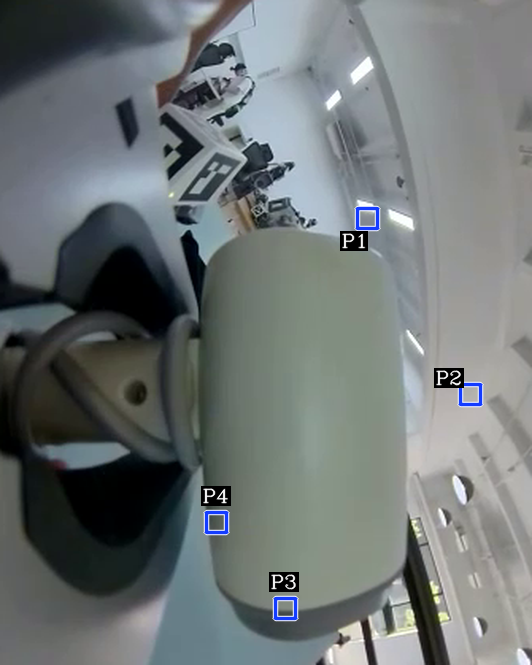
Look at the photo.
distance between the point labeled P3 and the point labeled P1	7.17 m.
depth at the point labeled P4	0.05 m.
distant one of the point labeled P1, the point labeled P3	The point labeled P1.
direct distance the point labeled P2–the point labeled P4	5.38 m.
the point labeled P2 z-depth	3.52 m.
